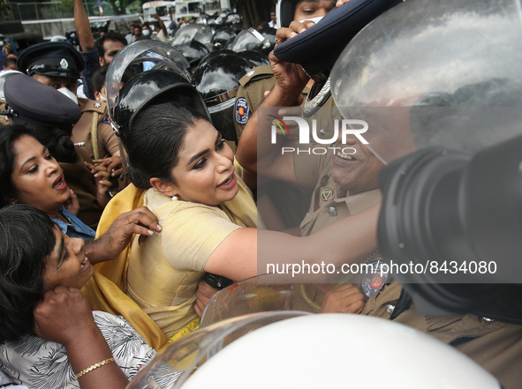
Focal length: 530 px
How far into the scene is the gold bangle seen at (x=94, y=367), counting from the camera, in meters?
Approximately 1.023 m
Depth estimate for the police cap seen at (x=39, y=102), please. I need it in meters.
Approximately 1.647 m
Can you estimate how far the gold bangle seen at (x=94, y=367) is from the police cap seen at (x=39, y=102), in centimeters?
Approximately 94.9 cm
